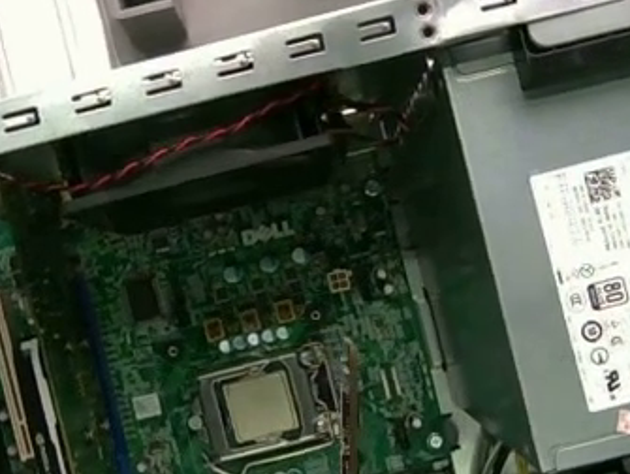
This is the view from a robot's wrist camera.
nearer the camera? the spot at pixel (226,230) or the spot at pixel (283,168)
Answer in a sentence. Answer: The spot at pixel (283,168) is nearer the lens.
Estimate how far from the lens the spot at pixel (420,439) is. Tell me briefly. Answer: 37.2 cm from the camera.
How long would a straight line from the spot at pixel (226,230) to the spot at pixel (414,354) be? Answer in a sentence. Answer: The distance is about 11.4 cm.
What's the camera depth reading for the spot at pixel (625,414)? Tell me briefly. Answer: Close to 23.4 cm.
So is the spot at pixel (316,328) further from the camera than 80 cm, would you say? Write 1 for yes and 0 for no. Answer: 0
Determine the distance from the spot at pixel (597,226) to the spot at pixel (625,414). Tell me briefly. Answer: Close to 6.1 cm.
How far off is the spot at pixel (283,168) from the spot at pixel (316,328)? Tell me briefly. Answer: Looks like 12.2 cm.
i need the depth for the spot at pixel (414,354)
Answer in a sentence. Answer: The camera is 37.5 cm from the spot at pixel (414,354).
